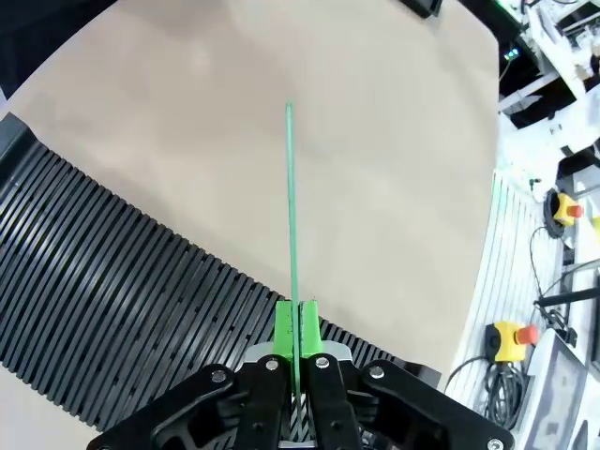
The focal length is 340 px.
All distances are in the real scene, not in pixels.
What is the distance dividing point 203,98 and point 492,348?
66.7cm

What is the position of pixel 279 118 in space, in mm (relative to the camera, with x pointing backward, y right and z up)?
(-357, -21, 121)

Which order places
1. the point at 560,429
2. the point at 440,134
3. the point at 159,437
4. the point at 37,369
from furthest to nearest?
1. the point at 560,429
2. the point at 440,134
3. the point at 37,369
4. the point at 159,437

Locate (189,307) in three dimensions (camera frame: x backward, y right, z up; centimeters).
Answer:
(-25.4, -8.6, -6.1)

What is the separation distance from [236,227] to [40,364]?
0.212 meters

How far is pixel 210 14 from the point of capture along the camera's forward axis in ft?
1.172

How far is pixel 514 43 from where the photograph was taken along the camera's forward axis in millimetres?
1333

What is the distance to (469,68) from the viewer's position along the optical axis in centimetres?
56.3

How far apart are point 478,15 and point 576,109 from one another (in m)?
1.068

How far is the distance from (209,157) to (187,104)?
65 mm

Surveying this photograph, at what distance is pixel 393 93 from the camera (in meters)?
0.443

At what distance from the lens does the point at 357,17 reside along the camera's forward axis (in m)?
0.465

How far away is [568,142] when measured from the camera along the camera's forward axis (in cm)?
61.1

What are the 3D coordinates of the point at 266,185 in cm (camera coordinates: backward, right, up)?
(-33.2, -3.2, 4.4)

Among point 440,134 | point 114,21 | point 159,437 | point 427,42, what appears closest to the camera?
point 159,437

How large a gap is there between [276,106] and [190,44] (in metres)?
0.126

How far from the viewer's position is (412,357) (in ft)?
1.150

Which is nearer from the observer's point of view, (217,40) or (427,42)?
(217,40)

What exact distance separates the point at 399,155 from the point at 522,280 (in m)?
0.550

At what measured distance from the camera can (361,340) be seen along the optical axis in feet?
1.001

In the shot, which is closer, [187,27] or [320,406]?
[320,406]

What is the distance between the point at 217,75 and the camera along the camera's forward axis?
341 millimetres
